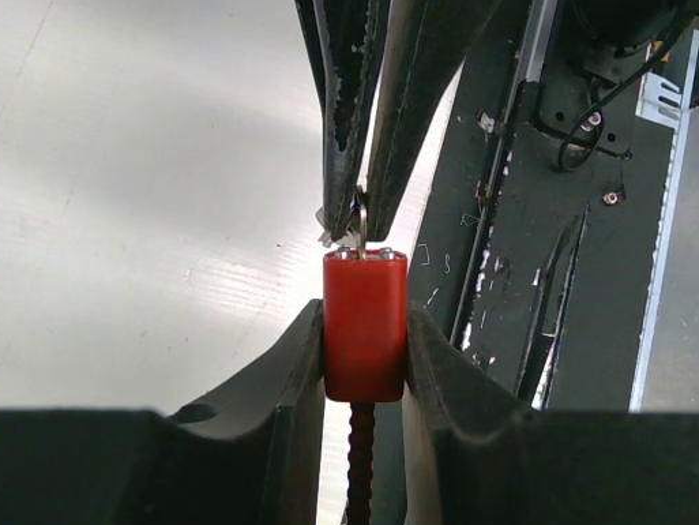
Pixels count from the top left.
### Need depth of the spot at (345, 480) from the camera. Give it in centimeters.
It's roughly 30.2 cm from the lens.

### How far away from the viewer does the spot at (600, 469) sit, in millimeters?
Around 32 mm.

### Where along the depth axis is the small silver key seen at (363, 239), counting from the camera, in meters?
Roughly 0.116 m.

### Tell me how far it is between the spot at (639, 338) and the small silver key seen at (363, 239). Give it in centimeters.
29.6 cm or so.

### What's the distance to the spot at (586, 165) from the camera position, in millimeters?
Its depth is about 344 mm.

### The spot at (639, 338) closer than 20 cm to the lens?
no

